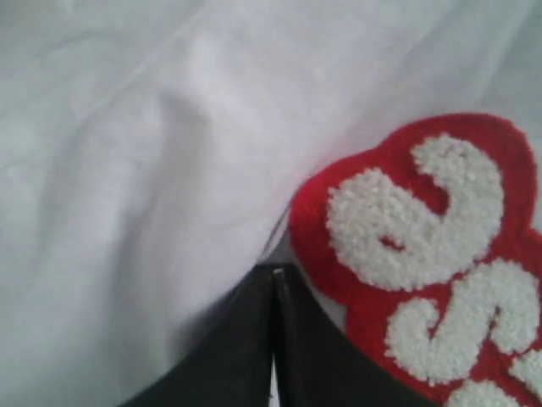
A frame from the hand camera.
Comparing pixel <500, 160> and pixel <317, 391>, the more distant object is pixel <500, 160>.
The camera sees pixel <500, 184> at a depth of 11.8 cm.
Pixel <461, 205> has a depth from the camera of 11.8 cm.
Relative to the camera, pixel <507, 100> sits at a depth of 12.1 cm.
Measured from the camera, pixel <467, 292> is 11.8 cm away.
